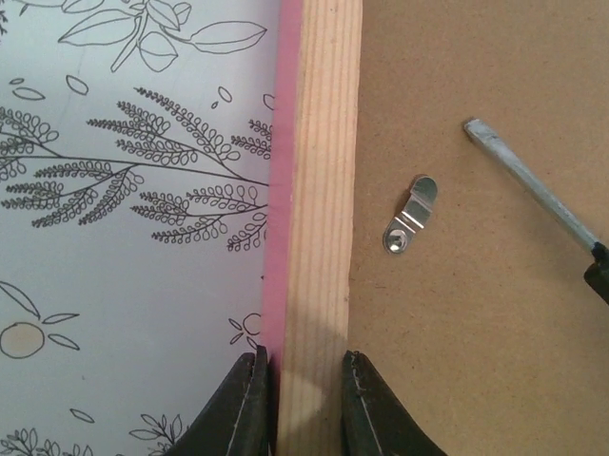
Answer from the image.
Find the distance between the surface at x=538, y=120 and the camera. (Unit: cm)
12.9 centimeters
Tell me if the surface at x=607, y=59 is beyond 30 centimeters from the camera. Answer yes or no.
no
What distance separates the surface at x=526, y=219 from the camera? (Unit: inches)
4.9 inches
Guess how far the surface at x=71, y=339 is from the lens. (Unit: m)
0.091 meters
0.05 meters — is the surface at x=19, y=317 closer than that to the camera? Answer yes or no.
no
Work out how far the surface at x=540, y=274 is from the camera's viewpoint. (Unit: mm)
126 millimeters
